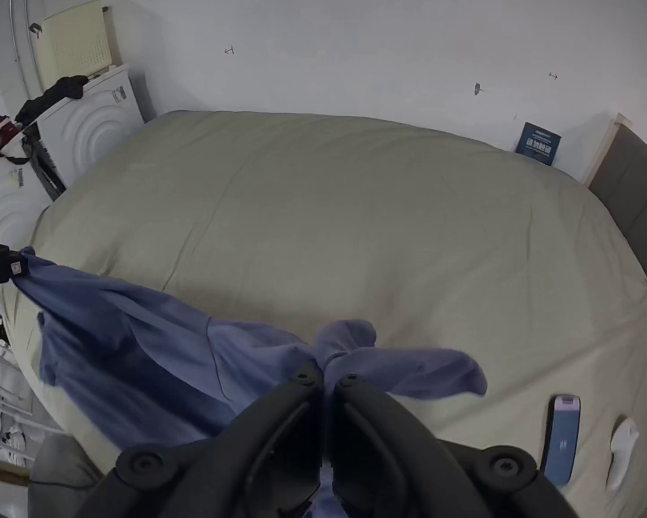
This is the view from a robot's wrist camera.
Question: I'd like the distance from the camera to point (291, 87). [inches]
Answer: 34 in

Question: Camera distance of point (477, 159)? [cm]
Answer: 65 cm

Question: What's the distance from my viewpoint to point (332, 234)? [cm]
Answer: 46 cm

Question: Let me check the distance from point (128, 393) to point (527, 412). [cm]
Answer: 56 cm

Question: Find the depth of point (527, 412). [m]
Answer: 0.24 m

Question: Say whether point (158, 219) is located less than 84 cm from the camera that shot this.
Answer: yes

